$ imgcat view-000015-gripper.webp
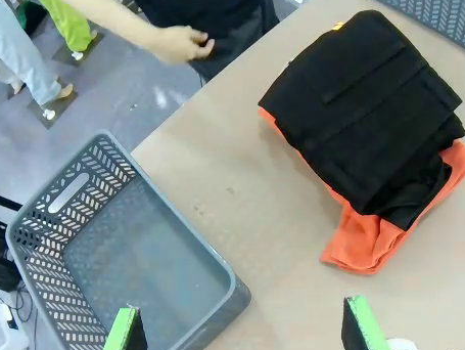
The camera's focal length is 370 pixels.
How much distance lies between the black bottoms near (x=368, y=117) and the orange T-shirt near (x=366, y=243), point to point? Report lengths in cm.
15.6 cm
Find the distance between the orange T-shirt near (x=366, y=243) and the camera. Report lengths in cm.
43.5 cm
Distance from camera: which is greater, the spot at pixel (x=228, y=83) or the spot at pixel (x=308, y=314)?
the spot at pixel (x=228, y=83)
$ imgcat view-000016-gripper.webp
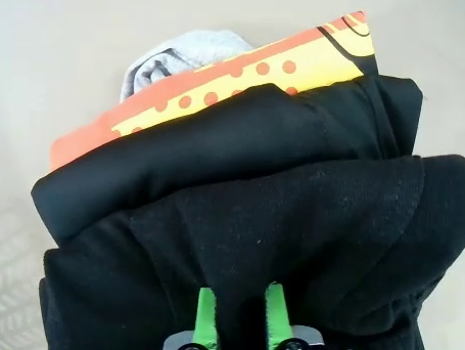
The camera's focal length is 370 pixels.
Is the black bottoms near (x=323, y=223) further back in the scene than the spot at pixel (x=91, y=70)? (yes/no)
no
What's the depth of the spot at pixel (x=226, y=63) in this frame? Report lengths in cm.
16.7 cm
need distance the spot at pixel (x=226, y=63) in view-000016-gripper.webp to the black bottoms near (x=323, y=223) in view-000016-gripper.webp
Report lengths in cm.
8.8 cm
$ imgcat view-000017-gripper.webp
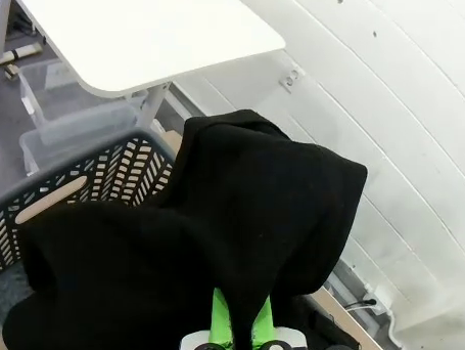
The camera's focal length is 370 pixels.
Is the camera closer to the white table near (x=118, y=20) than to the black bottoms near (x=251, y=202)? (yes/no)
no
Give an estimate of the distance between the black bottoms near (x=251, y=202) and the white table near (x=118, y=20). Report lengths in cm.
65.1 cm
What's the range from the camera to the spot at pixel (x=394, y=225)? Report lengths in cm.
147.7 cm
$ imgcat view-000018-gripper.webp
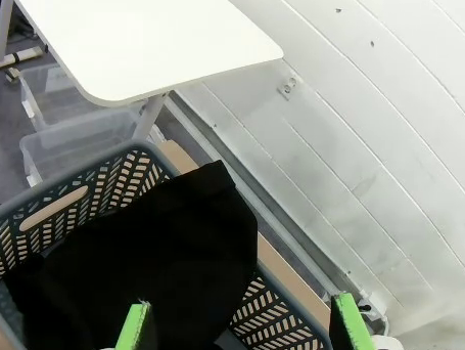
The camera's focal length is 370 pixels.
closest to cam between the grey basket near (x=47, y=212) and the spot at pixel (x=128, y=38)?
the grey basket near (x=47, y=212)
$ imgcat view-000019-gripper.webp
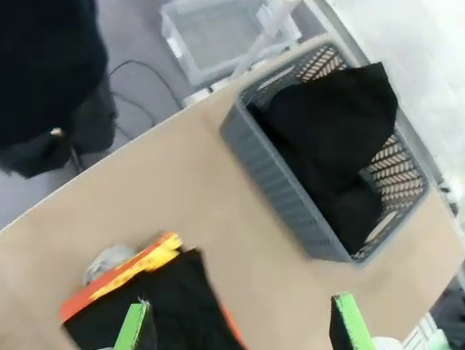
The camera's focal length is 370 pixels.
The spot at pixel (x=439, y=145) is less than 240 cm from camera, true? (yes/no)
yes
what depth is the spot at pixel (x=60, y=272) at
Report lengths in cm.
48.2 cm
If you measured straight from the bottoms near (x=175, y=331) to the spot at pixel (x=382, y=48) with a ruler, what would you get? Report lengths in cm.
179.9 cm
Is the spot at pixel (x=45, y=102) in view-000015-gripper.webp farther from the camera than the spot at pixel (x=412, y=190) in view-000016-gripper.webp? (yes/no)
yes
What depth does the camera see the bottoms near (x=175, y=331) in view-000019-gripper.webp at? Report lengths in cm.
42.1 cm
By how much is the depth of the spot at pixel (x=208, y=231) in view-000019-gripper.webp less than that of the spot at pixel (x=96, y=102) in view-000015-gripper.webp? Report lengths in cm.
146.9 cm
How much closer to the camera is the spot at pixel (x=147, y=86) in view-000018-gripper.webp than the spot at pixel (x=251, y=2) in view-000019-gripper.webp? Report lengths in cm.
107.6 cm
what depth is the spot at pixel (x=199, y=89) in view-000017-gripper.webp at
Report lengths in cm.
184.2 cm
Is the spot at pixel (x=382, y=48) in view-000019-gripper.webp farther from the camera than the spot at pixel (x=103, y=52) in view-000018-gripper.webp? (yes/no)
yes
